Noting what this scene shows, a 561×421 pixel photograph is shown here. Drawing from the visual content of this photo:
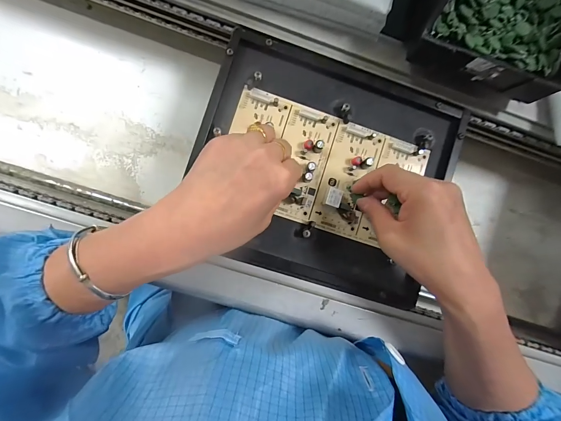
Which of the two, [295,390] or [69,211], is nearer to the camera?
[295,390]

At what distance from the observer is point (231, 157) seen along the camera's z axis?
0.206 metres

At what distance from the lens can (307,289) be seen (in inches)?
11.97

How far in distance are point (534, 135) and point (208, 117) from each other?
1.257 ft

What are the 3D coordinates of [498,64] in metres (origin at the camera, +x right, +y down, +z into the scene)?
(0.203, -0.136, 0.264)

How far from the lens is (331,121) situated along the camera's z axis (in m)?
0.319

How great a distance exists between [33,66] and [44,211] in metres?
0.249

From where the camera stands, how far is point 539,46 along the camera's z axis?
27.5 centimetres

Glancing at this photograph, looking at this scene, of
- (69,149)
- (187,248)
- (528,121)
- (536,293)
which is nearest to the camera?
(187,248)

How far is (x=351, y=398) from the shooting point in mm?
196

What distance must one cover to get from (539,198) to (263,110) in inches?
17.92

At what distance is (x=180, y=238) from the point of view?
201mm

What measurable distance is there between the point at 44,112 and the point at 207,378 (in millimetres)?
424

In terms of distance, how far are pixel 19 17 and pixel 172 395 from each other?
1.688 feet

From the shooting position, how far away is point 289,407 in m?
0.173

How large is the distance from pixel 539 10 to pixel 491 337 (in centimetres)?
31.8

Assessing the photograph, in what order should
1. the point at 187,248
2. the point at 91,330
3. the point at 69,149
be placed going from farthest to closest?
1. the point at 69,149
2. the point at 91,330
3. the point at 187,248

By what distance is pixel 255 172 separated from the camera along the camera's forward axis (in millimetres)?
206

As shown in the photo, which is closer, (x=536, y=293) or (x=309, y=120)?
(x=309, y=120)

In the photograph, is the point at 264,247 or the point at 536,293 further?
the point at 536,293

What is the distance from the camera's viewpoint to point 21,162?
0.380m

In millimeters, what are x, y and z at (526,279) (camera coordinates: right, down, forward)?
(398, 112, 458)

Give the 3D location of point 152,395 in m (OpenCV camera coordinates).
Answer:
(-0.077, 0.112, 0.171)
